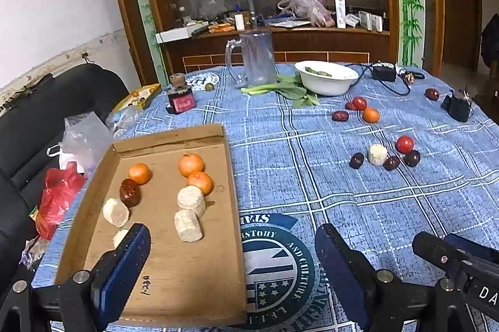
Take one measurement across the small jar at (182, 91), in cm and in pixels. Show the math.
Actual span ~ 5.4 cm
Opposite edges: (168, 96), (191, 89)
Span in pixels = sqrt((191 - 168)**2 + (96 - 89)**2) = 24 px
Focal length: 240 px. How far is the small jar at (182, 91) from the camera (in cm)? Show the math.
Distance from the camera = focal length * actual span / span in pixels = 240 * 5.4 / 24 = 54.0 cm
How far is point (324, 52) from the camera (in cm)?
95.9
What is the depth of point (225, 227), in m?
0.271
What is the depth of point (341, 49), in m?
0.928
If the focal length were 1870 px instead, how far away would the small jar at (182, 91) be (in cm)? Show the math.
Distance from the camera = focal length * actual span / span in pixels = 1870 * 5.4 / 24 = 420.8 cm
